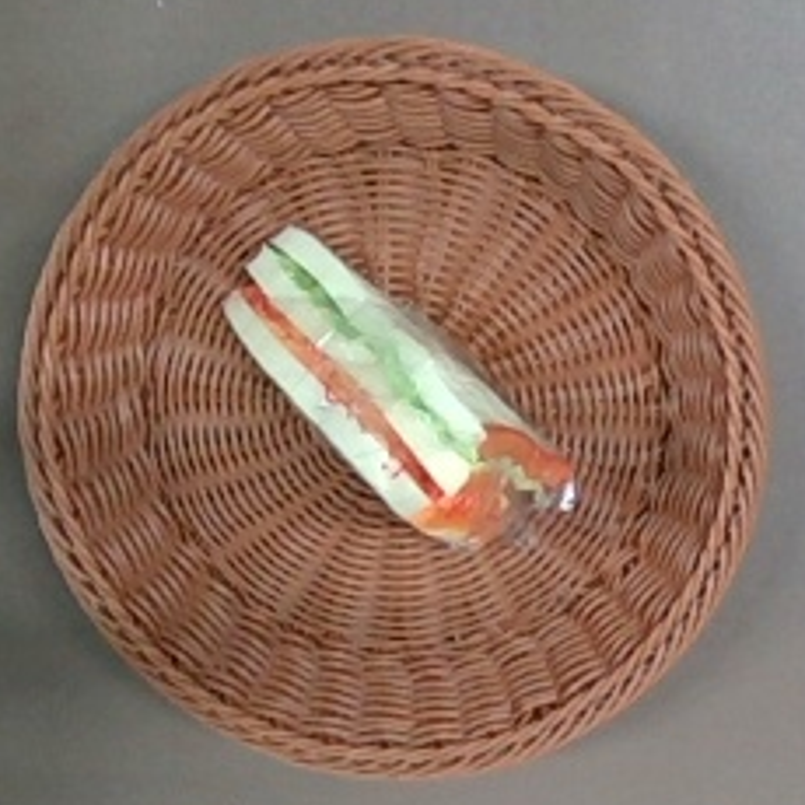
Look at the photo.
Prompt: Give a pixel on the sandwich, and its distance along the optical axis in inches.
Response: (400, 386), 18.8 inches

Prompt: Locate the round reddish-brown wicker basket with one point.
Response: (159, 586)

